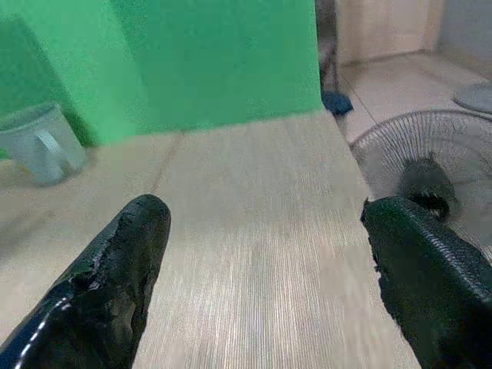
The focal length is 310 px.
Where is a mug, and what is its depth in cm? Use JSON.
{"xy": [38, 141], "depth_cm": 39.1}
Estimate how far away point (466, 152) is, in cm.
74.6
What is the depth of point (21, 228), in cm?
34.2
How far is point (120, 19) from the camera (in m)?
0.379
